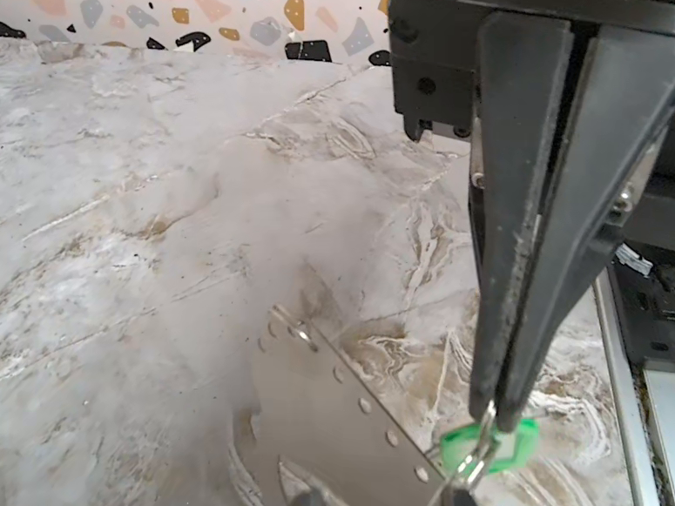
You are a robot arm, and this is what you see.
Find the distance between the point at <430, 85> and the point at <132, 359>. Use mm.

293 mm

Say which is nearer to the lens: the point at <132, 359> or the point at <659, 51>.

The point at <659, 51>

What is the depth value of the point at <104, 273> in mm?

442 mm

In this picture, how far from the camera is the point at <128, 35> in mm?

749 mm

